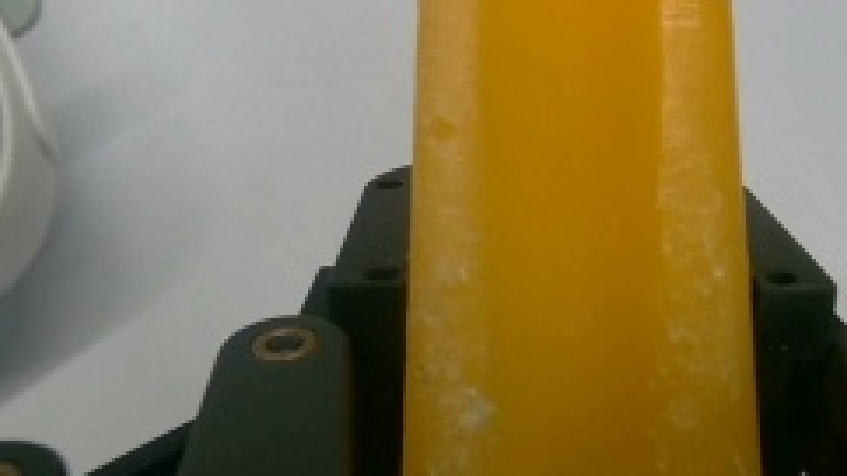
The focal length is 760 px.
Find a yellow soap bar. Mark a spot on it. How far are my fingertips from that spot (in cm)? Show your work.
Where the fingertips would meet: at (534, 212), depth: about 10.8 cm
Yellow soap bar: at (579, 435), depth: about 7.0 cm
Ahead = object depth - fingertip depth = 7.0 - 10.8 = -3.8 cm
Right of the fingertips: about 0.2 cm
Down from the fingertips: about 2.2 cm
Total distance = sqrt(ahead^2 + right^2 + down^2) = sqrt((-3.8)^2 + 0.2^2 + 2.2^2) = 4.4 cm
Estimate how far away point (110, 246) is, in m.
0.206
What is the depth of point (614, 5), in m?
0.078
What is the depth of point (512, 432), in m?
0.070
